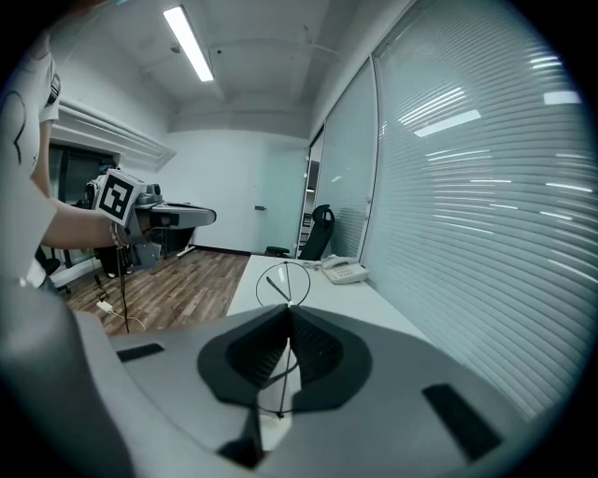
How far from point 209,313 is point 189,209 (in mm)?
1478

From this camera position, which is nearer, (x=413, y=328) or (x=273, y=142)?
(x=413, y=328)

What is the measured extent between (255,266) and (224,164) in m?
2.615

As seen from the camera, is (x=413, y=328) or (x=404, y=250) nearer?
(x=413, y=328)

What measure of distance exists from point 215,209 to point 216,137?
4.896 feet

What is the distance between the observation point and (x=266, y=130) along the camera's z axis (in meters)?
2.381

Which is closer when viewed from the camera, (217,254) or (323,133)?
(323,133)

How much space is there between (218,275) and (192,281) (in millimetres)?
379

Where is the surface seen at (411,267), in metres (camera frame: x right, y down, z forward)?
(0.459, 0.117, 0.457)

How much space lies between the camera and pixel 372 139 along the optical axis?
720mm

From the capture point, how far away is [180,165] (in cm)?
228.4

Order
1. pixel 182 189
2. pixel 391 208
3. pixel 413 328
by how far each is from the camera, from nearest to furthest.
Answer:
pixel 413 328, pixel 391 208, pixel 182 189

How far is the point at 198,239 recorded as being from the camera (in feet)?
8.719

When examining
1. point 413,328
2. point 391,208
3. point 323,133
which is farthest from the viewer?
point 323,133

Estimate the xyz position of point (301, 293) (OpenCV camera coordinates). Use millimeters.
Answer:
(24, 216, 523)

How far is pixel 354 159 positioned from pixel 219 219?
102.79 inches

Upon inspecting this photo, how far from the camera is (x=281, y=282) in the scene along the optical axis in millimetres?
590

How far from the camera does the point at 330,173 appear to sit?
140.3cm

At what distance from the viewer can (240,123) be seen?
2287mm

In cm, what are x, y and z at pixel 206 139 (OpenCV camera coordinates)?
(-179.5, -200.9, 225.6)

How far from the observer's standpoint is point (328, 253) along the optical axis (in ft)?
4.244

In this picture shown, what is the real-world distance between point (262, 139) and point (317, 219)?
2.307 m

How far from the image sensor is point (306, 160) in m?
2.587
